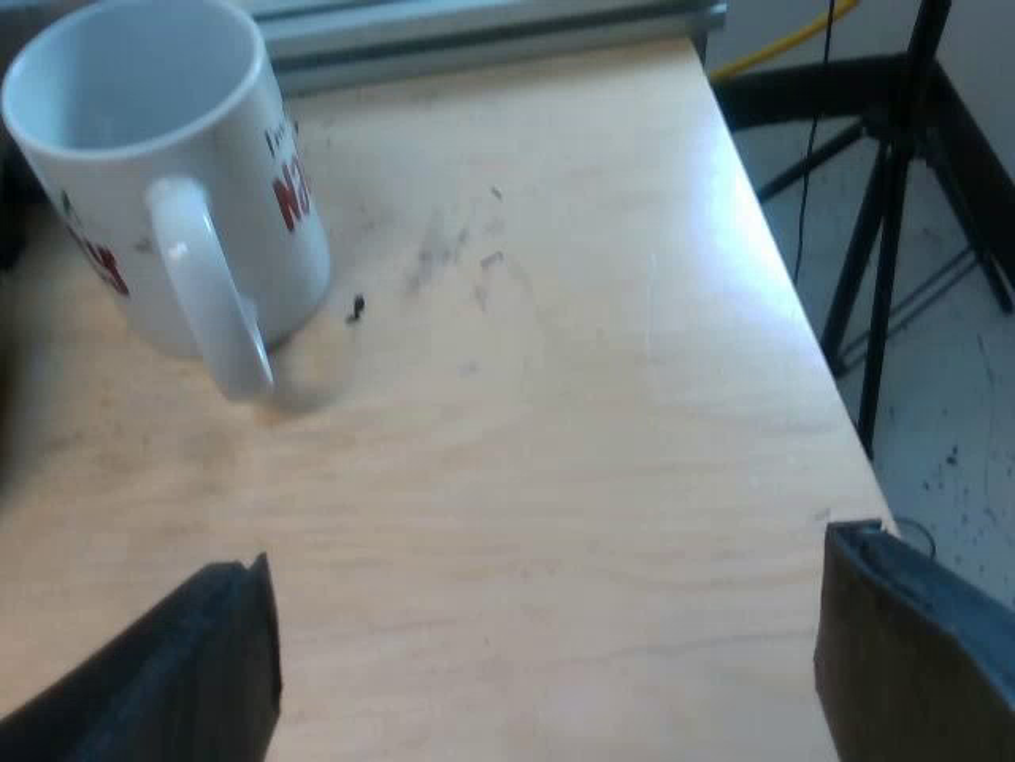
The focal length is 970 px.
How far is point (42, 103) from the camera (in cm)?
31.8
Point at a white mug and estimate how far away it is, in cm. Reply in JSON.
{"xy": [146, 119], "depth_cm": 35.6}
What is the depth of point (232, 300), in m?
0.290
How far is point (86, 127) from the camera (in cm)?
33.8
